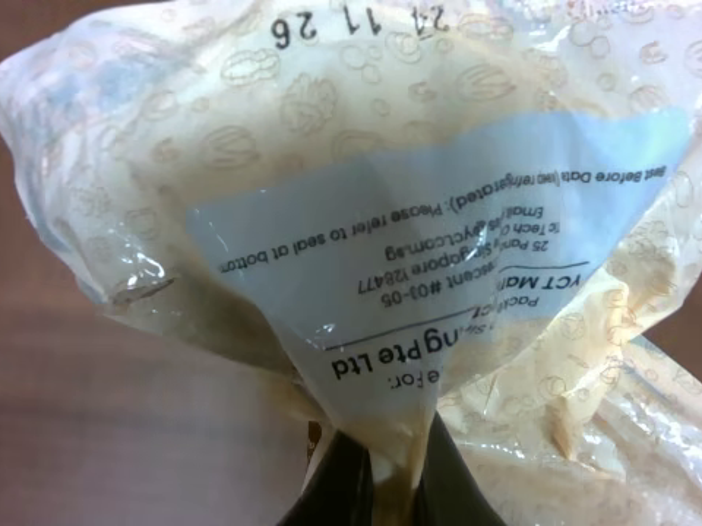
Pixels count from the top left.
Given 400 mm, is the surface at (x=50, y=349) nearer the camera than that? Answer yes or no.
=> yes
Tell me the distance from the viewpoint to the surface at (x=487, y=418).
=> approximately 166 mm
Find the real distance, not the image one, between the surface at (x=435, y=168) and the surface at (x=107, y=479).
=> approximately 202 mm
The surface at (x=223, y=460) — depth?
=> approximately 217 mm
